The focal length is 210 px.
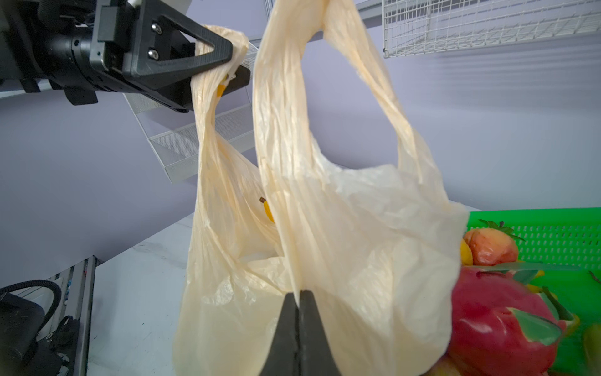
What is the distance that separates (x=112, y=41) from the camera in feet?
0.516

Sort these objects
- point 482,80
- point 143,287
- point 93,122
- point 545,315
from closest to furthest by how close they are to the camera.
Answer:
point 545,315 < point 482,80 < point 143,287 < point 93,122

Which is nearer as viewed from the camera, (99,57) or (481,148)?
(99,57)

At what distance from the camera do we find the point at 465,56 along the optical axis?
38.4cm

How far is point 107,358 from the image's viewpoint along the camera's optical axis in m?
0.349

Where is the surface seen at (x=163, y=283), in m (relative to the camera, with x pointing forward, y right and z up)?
(0.452, -0.286, -0.205)

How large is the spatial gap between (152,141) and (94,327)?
0.397 metres

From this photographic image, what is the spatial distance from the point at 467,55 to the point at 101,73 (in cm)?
52.7

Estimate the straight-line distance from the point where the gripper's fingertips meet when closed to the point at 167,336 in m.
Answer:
0.394

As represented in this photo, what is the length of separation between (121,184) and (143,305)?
316 mm

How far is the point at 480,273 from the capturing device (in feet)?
0.712

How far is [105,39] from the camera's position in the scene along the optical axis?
0.157 meters

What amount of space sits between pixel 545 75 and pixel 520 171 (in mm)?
153

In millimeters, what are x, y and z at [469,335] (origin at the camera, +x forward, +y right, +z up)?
(186, 152, -127)

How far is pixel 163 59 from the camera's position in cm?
17.7

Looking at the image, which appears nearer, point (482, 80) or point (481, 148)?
point (482, 80)

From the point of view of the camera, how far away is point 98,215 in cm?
55.5

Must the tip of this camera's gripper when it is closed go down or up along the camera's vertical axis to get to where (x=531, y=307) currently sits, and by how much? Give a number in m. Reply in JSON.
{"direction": "down", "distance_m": 0.053}

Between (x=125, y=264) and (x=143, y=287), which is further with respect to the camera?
(x=125, y=264)

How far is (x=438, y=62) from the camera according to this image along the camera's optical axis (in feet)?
1.367

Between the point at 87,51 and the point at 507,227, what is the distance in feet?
1.710

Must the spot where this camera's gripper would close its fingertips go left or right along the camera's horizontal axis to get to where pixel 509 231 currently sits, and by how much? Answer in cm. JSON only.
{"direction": "right", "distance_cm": 30.1}

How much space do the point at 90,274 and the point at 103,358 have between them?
0.257 metres

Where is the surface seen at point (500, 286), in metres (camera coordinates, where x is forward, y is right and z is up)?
(0.202, 0.197, -0.095)

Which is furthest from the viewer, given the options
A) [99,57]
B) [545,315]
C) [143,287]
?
[143,287]

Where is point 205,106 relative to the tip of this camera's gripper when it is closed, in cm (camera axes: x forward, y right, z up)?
(8.0, -7.5, 10.9)

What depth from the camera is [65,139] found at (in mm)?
480
